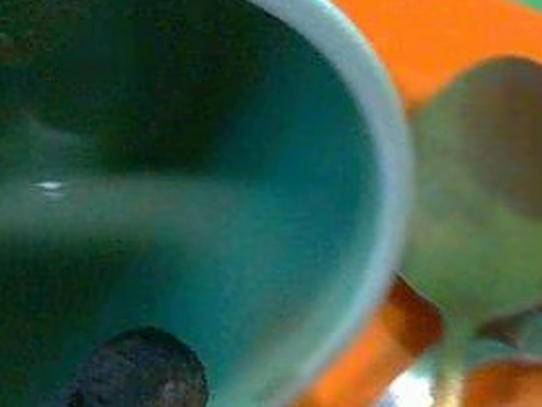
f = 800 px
Prompt: Between the spot at pixel (274, 364) and the spoon seen at (494, 214), how far is it? Tell me briefly.
Response: Close to 5.1 cm.

Prompt: What's the as-the-crow-flies distance from the spot at pixel (433, 406) to the spot at pixel (447, 316)? Tell me briefly.
Response: Around 2.3 cm, point to point.

